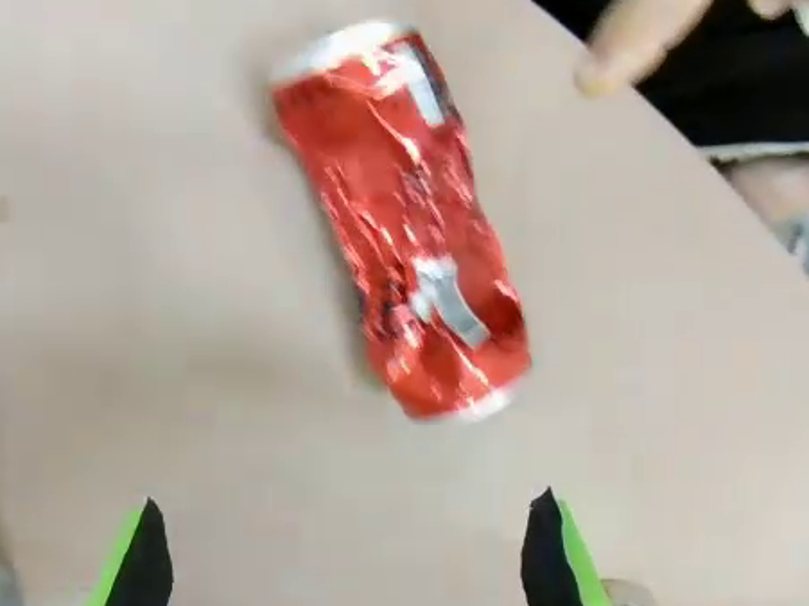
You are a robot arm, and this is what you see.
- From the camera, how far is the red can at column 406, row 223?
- 20.0 centimetres
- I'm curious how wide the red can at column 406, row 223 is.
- 4.8 centimetres
